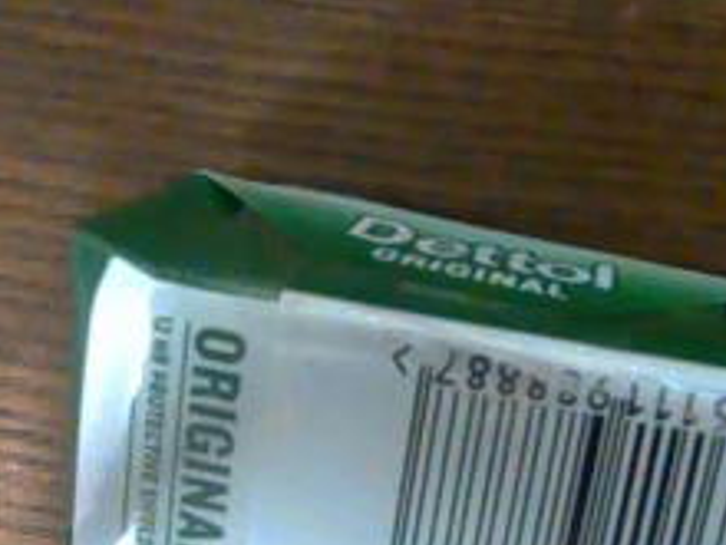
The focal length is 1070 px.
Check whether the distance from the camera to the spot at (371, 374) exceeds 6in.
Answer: No.
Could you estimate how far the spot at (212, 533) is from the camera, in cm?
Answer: 7.5
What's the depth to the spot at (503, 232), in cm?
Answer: 9.3
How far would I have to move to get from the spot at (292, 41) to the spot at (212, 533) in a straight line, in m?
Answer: 0.041
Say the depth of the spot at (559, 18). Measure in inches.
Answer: 3.4
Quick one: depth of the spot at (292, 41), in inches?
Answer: 3.6
